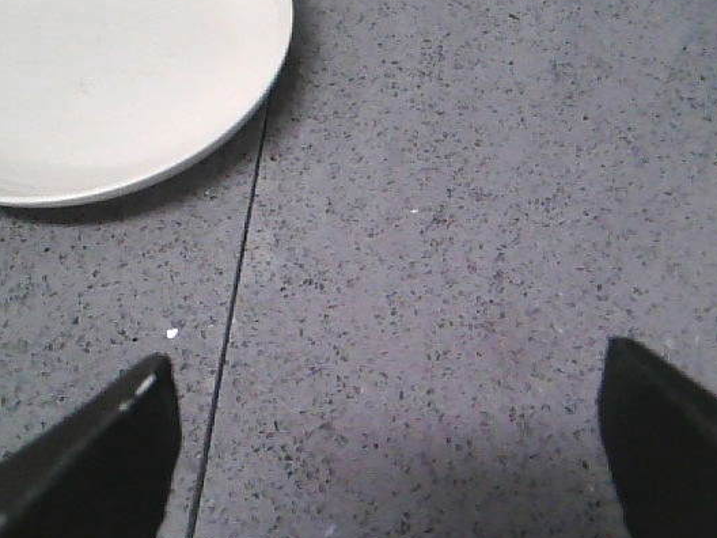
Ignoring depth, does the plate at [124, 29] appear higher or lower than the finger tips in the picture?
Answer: higher
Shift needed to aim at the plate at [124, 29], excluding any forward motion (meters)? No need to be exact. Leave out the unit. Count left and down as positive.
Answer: (0.13, -0.04)
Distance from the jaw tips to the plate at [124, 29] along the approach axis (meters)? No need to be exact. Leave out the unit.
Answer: 0.26
